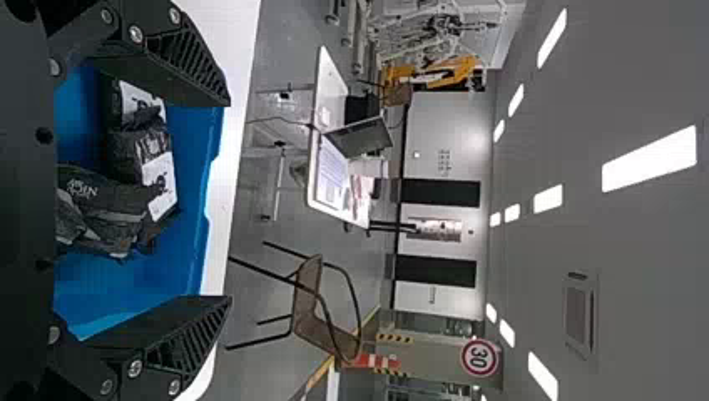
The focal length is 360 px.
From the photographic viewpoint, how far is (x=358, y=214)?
2.017 m

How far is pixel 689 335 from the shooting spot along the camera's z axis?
2.288 m

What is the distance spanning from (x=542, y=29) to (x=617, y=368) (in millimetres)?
5307

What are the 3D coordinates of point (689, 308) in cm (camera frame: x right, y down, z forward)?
(209.4, 69.8, 229.3)

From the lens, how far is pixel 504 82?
8.531 meters

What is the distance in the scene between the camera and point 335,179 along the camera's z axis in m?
1.501

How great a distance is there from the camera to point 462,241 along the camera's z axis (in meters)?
9.460

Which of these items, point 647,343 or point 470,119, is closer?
point 647,343

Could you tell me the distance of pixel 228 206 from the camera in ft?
2.173

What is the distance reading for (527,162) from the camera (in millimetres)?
6508

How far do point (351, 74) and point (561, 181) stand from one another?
10.075 ft

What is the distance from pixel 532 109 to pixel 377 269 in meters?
4.500

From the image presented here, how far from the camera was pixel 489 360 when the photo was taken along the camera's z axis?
4520mm

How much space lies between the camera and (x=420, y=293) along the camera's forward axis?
32.353 ft

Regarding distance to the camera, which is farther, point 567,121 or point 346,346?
point 567,121

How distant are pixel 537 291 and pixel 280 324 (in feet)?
13.759

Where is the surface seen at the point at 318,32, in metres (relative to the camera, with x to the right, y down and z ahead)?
(-0.381, -1.521, 3.306)

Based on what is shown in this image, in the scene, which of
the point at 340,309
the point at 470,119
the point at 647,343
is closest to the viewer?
the point at 647,343

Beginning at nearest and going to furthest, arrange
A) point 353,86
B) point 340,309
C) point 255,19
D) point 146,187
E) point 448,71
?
1. point 146,187
2. point 255,19
3. point 353,86
4. point 340,309
5. point 448,71

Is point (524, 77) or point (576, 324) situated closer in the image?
point (576, 324)

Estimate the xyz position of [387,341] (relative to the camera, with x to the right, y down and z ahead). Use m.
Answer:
(0.586, 3.123, 7.900)

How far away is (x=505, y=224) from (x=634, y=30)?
211.15 inches

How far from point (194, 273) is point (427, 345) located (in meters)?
8.073
